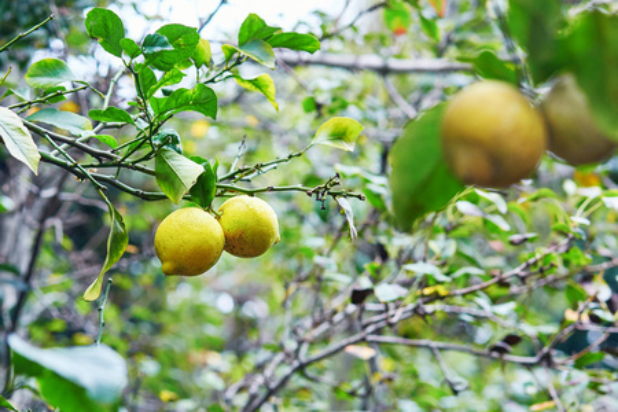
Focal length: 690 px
Of the ripe lemon at column 492, row 135 and the tree branch at column 372, row 63, the more distant from the viewpoint is the tree branch.
The depth of the green leaf at column 420, row 170 is 430 millimetres.
The photo places the thin twig at column 102, row 311 at a depth of 659 millimetres.
Measured from the camera, pixel column 566, row 59 is 394 millimetres away.
In camera coordinates, pixel column 589, row 291 has a depth of 1082 millimetres.
